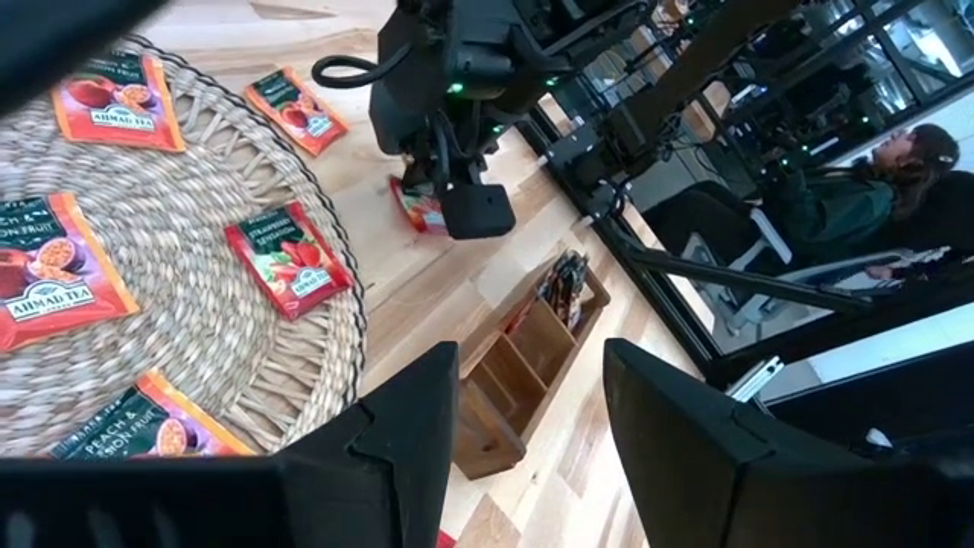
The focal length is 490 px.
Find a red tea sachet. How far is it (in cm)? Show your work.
Pixel: (279, 244)
Edge pixels: (259, 216), (320, 301)
Size in the image = √((320 − 259)² + (301 − 216)²) = 105 px
Actual size ≈ 7.3 cm
Distance = focal length × actual size / size in the image = 490 × 7.3 / 105 = 34.1 cm
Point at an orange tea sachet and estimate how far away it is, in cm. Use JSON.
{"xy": [113, 101], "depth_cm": 30.8}
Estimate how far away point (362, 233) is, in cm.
41.8
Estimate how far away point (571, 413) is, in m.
0.500
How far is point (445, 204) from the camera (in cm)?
40.0
